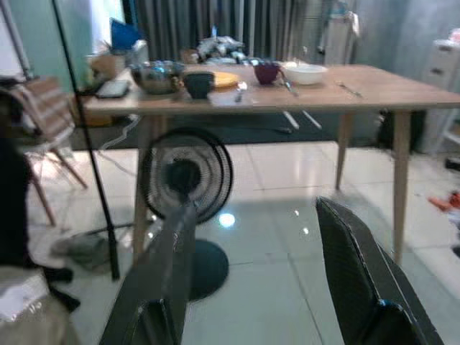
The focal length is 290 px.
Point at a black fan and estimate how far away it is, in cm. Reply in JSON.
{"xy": [187, 170], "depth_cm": 92.9}
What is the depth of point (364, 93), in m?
0.864
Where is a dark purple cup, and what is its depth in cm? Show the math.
Pixel: (266, 72)
Edges: (256, 75), (279, 71)
Apparent span = √((279 − 256)² + (75 − 71)²) = 23 px
Physical span ≈ 7.5 cm
Distance = focal length × physical span ÷ apparent span = 290 × 7.5 ÷ 23 = 94.6 cm
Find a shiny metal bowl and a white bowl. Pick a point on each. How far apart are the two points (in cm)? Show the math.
Shiny metal bowl: at (157, 77), depth ≈ 81.9 cm
White bowl: at (305, 75), depth ≈ 91.5 cm
Gap in the image plane ≈ 44.0 cm
Depth gap = 91.5 − 81.9 = 9.6 cm
Distance = √(gap in the image plane² + depth gap²) = √(44.0² + 9.6²) = 45.0 cm
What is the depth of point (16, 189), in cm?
89.1
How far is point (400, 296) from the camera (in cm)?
6.7
